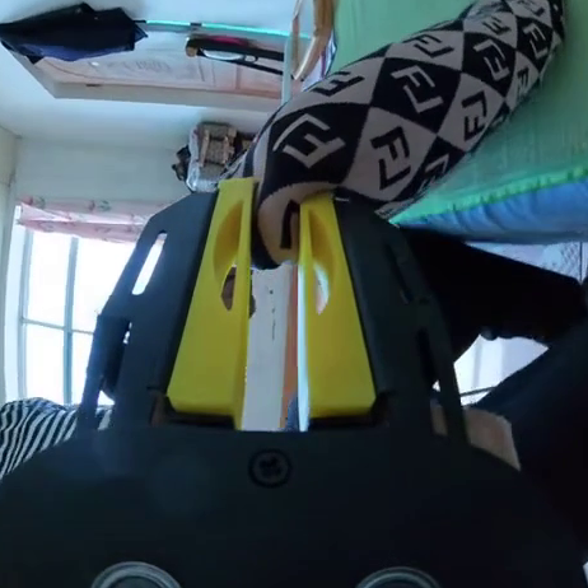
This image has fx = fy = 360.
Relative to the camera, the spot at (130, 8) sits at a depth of 1.43 m.
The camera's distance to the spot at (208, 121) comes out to 3.18 m.
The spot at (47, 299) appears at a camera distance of 4.38 m.
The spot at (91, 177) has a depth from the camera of 3.84 m.
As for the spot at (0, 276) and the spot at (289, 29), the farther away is the spot at (0, 276).
